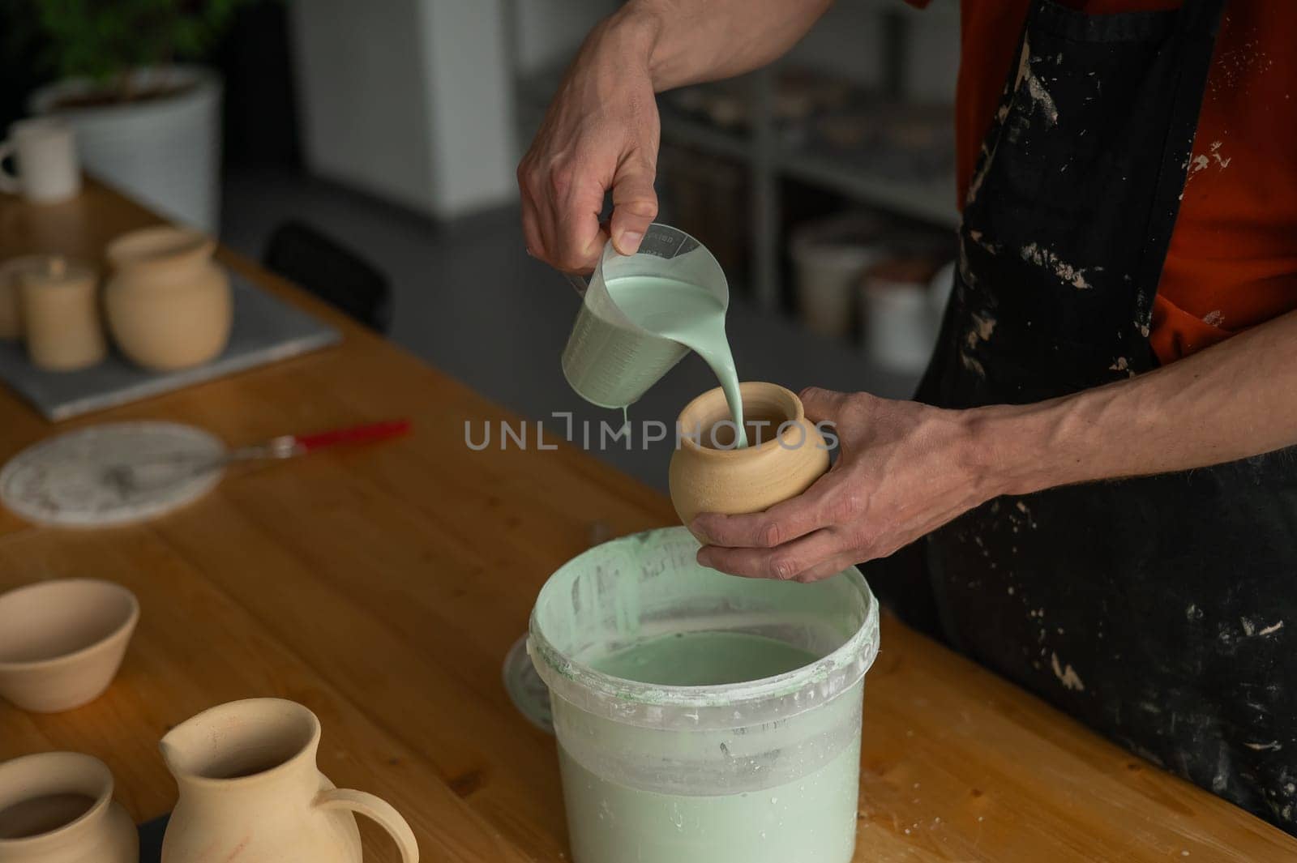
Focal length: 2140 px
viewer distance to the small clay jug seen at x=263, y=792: 986 millimetres
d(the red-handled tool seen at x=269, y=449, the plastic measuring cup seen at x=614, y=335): 431 millimetres
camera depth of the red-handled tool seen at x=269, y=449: 1454 millimetres
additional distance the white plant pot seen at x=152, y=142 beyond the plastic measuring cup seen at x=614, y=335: 1714 millimetres
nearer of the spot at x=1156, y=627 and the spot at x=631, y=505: The spot at x=1156, y=627
